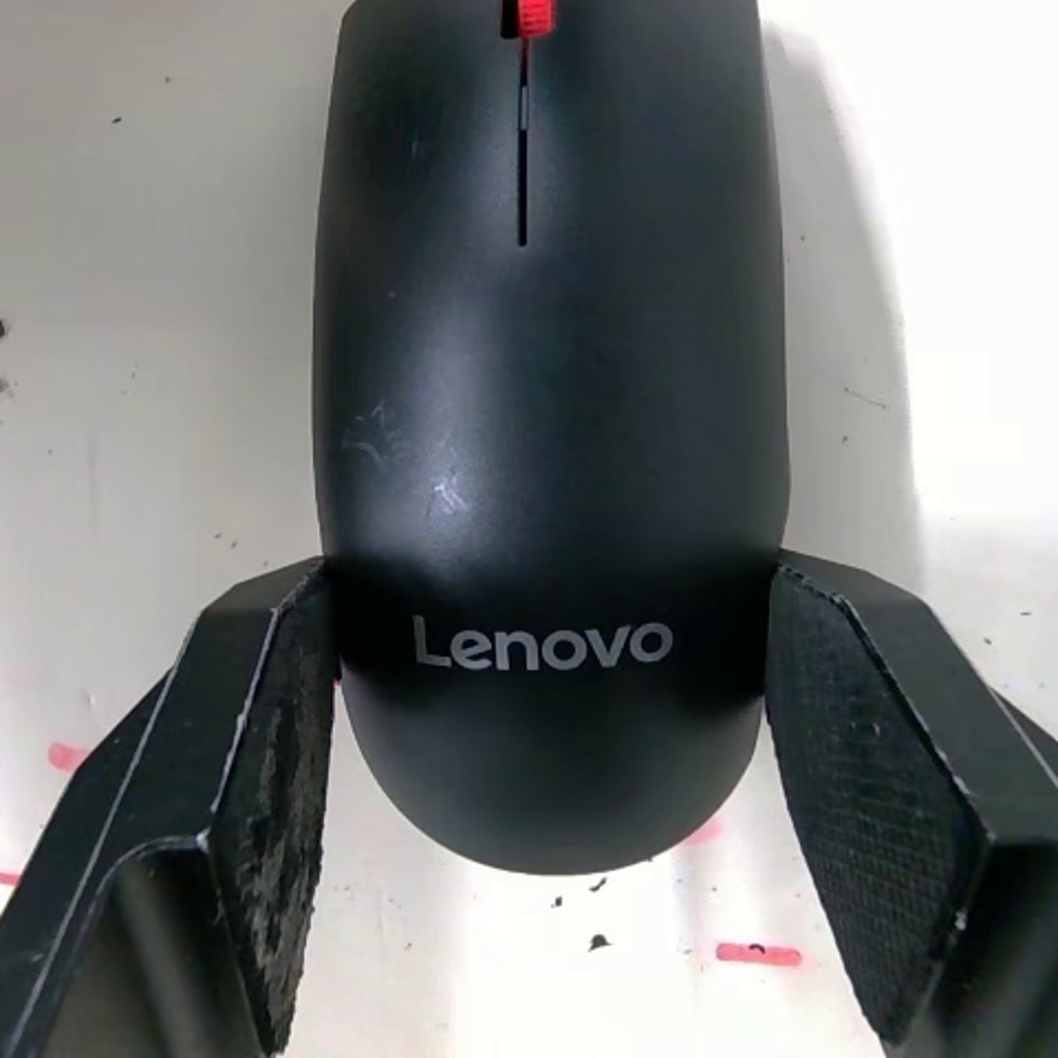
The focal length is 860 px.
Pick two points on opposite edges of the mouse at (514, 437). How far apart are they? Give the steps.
Physical span: about 5.2 cm
Edges: (314, 437), (785, 437)
Apparent span = 785 - 314 = 471 px
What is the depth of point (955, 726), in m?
0.061
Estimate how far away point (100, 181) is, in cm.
13.4
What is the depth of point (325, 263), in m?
0.101
